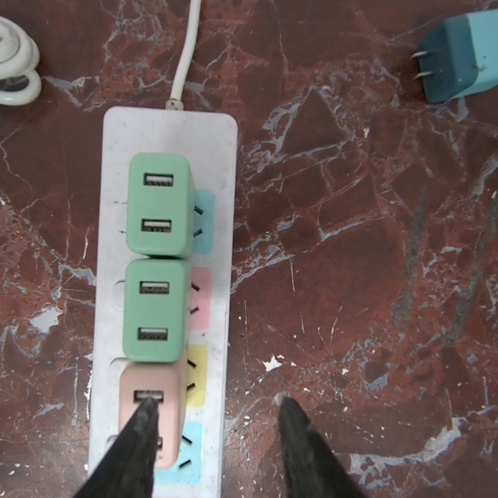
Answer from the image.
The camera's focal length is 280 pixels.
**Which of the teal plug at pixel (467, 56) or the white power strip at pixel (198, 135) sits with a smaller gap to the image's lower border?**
the white power strip

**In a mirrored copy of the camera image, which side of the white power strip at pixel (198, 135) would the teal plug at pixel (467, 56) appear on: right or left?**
left

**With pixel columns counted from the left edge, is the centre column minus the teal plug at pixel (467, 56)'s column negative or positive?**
negative

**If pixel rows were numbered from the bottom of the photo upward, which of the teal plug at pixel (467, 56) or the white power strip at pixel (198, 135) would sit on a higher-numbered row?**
the teal plug

